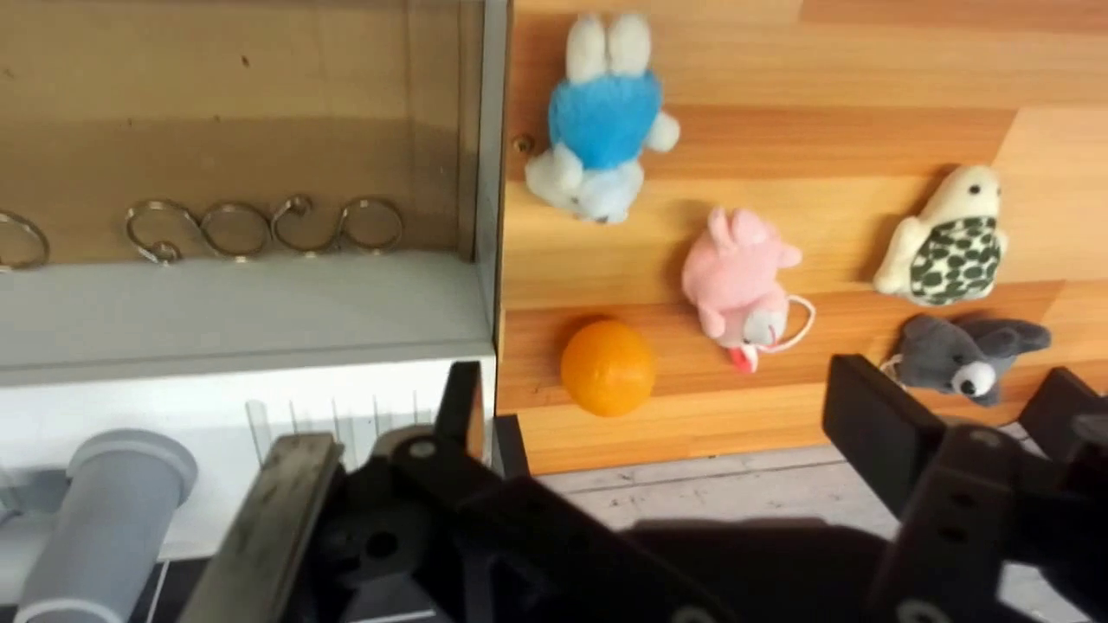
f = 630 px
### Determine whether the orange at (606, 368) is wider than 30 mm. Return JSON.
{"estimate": true}

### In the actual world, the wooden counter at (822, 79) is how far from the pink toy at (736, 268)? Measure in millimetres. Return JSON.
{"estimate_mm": 80}

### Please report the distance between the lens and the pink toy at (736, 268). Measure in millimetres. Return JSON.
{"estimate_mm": 268}

